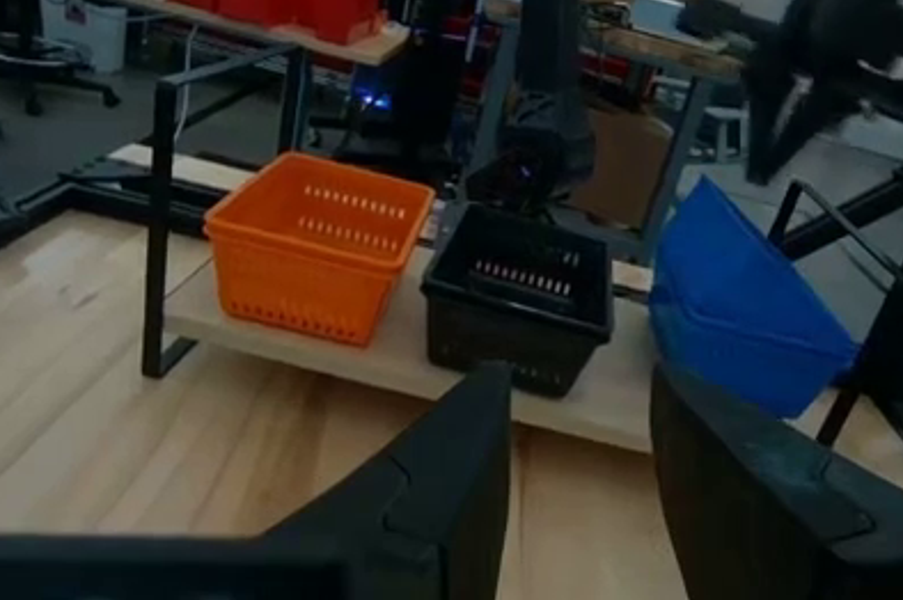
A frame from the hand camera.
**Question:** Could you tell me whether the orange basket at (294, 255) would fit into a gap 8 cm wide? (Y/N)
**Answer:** N

